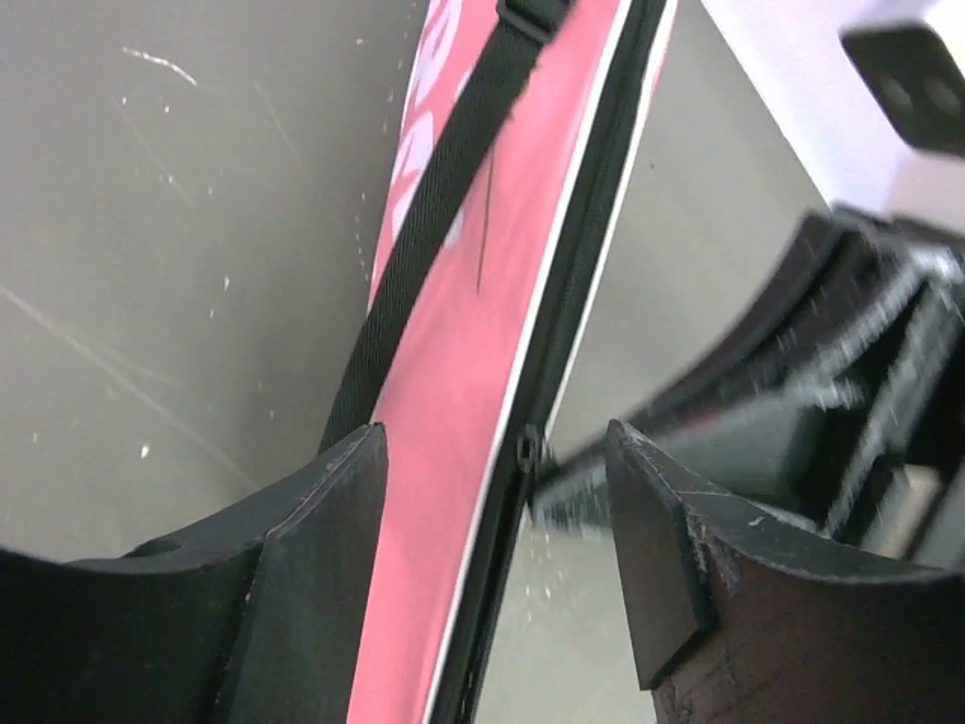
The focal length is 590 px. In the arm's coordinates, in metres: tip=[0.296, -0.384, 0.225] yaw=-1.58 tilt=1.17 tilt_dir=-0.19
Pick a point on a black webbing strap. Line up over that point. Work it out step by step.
Black webbing strap: pixel (528, 26)
Going straight down, the gripper lands at: (429, 459)
Offset right in the image: about 0.016 m
Offset up in the image: about 0.141 m
Image right, in the arm's axes = (cos(yaw), sin(yaw)) = (cos(-1.58), sin(-1.58)) = (-0.009, -1.000)
Image up, in the arm's axes = (-sin(yaw), cos(yaw)) = (1.000, -0.009)
Move = offset right * image right + offset up * image up = 0.016 * (-0.009, -1.000) + 0.141 * (1.000, -0.009) = (0.141, -0.017) m
Goal = tip + move = (0.296, -0.384) + (0.141, -0.017) = (0.437, -0.401) m
Distance to move = sqrt(0.141^2 + (-0.017)^2) = 0.142 m
Lined up before moving (within 0.02 m)? 0.142 >= 0.02, so no
